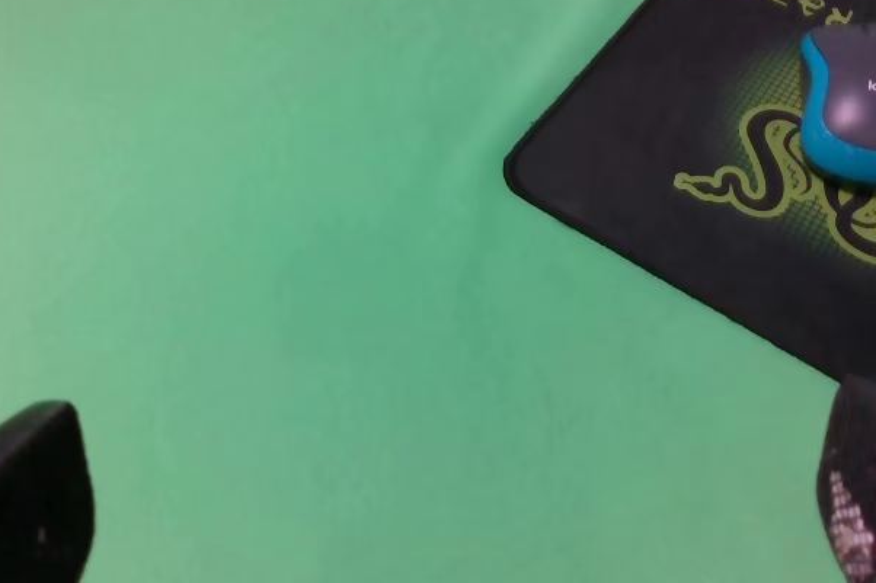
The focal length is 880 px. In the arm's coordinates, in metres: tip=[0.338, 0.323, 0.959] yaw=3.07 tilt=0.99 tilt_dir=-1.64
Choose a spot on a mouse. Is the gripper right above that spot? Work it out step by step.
Mouse: at (847, 103)
Going straight down, the gripper lands: below the image
Error right in the image ≈ 0.191 m
Error up in the image ≈ 0.226 m
Image right, in the arm's axes = (cos(yaw), sin(yaw)) = (cos(3.07), sin(3.07)) = (-0.997, 0.072)
Image up, in the arm's axes = (-sin(yaw), cos(yaw)) = (-0.072, -0.997)
Move = error right × image right + error up × image up = 0.191 × (-0.997, 0.072) + 0.226 × (-0.072, -0.997) = (-0.207, -0.212) m
New position = tip + move = (0.338, 0.323) + (-0.207, -0.212) = (0.131, 0.111) m
Length of the move = √((-0.207)² + (-0.212)²) = 0.296 m
Lined up (within 0.02 m)? 0.296 ≥ 0.02, so no
